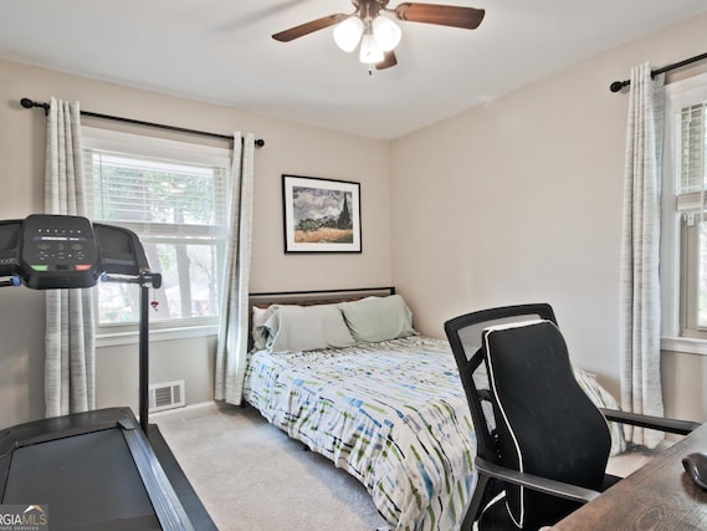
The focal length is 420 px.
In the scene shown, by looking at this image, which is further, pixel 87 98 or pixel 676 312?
pixel 87 98

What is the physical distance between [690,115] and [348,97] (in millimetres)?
2276

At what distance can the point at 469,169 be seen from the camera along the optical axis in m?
3.63

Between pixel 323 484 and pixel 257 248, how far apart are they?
2047 mm

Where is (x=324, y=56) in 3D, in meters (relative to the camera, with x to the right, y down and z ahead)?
(-0.18, -1.35, 2.76)

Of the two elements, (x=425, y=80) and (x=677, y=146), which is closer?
(x=677, y=146)

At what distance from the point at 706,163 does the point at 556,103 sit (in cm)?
103

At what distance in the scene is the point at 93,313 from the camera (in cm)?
296

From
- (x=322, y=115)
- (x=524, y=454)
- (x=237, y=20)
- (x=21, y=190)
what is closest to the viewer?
(x=524, y=454)

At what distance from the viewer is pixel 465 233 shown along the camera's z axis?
3.70 meters

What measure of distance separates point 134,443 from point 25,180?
1.89 m

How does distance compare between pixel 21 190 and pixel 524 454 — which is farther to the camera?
pixel 21 190

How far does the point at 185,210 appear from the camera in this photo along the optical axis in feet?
11.3

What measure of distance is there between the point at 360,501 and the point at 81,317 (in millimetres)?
2131

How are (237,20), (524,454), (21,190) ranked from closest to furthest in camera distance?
(524,454)
(237,20)
(21,190)

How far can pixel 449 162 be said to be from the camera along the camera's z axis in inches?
150

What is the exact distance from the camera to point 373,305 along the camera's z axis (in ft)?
12.8

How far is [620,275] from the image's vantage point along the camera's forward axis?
2.54m

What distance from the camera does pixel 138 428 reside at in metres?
2.41

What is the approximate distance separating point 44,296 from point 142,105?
1.52 meters

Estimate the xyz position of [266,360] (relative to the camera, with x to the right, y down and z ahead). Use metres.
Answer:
(-0.66, 0.72, 3.26)

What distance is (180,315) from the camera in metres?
3.46

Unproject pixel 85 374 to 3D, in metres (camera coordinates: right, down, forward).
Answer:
(-1.76, 0.72, 2.85)
